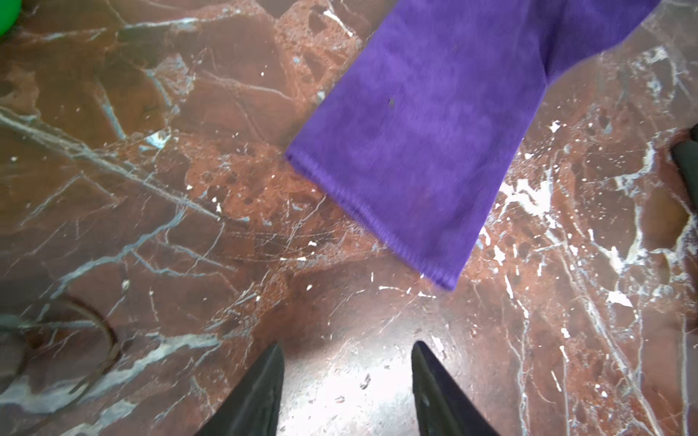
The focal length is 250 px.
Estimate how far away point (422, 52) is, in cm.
19.9
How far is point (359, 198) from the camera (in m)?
0.168
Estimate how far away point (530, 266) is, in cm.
20.2
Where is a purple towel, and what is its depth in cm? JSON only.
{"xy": [408, 142], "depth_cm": 18.3}
